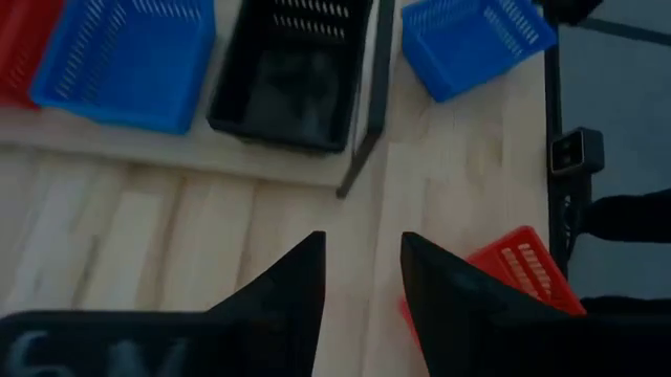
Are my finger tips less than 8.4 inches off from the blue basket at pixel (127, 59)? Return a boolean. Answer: False
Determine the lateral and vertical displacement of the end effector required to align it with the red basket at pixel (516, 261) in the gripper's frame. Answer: Right 6.8 inches, down 5.2 inches.
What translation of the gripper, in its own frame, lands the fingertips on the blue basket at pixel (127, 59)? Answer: Left 8.6 inches, up 2.6 inches, forward 10.2 inches.
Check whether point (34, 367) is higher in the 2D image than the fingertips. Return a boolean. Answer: False.
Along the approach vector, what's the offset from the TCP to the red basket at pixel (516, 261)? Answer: Roughly 8.2 inches.
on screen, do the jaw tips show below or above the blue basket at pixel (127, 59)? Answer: Below.
